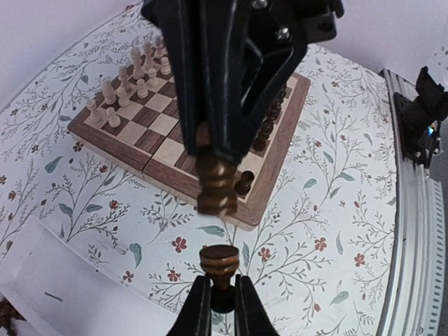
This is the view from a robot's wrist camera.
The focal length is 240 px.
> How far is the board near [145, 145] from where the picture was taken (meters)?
0.280
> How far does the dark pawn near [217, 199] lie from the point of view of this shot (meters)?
0.085
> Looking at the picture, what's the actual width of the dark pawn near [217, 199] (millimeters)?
13
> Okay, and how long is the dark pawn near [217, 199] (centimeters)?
2.2
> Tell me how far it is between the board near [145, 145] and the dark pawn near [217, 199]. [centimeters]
21.9
